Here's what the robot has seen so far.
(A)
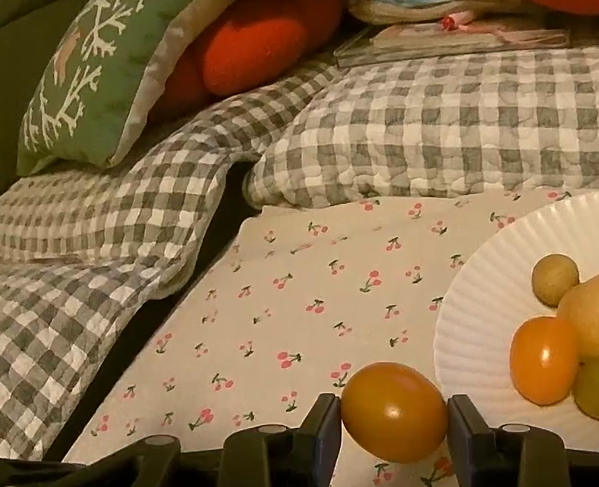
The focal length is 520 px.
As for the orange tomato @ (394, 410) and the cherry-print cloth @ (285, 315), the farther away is the cherry-print cloth.
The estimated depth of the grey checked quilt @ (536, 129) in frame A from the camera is 34.0 centimeters.
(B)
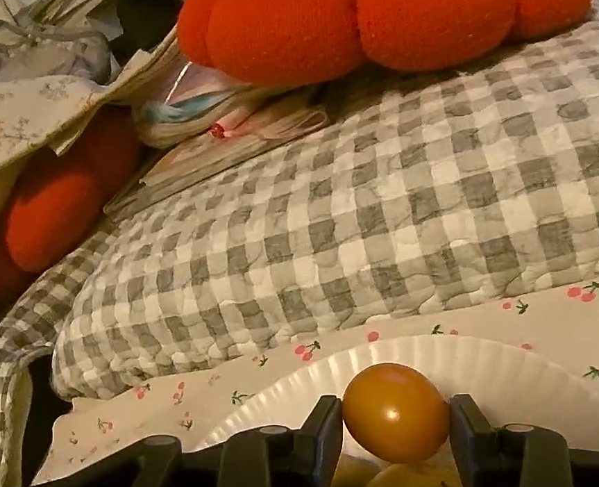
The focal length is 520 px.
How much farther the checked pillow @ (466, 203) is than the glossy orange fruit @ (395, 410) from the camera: 12.0 centimeters.
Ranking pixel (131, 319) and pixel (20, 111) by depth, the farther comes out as pixel (20, 111).
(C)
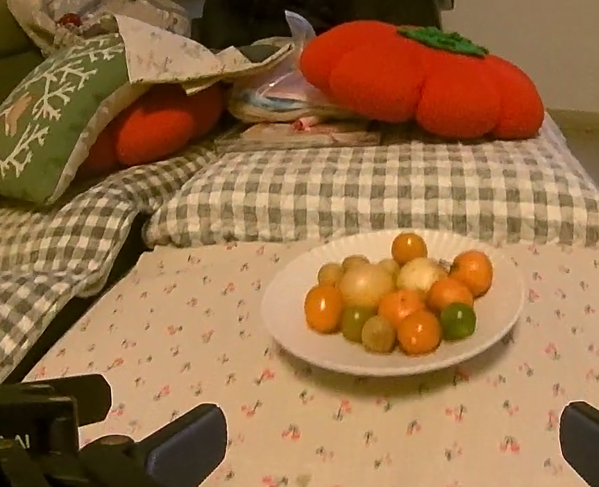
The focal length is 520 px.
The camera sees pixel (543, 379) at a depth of 34.3 centimeters.
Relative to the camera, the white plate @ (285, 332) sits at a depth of 38.4 centimeters.
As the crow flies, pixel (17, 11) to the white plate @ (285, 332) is 102.6 centimeters.
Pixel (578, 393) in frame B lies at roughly 13.8 centimeters from the camera.
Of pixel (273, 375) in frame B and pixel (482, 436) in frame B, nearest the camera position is pixel (482, 436) in frame B.
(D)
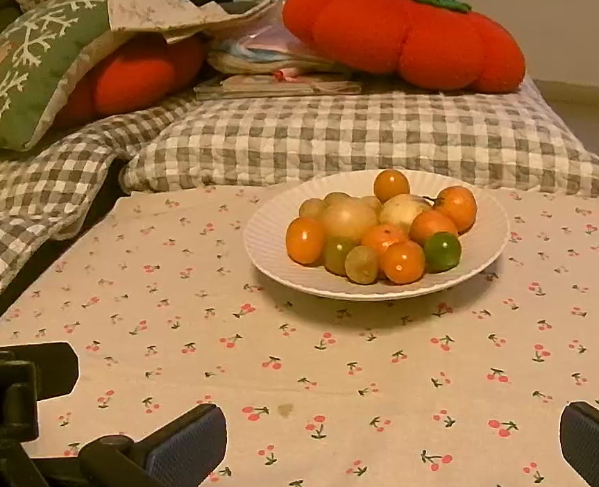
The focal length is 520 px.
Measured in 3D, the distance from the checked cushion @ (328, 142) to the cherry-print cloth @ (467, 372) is 33.6 centimeters.
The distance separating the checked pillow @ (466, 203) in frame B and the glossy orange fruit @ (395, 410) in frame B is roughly 14.8 centimeters.
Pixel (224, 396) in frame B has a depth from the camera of 29.2 centimeters.
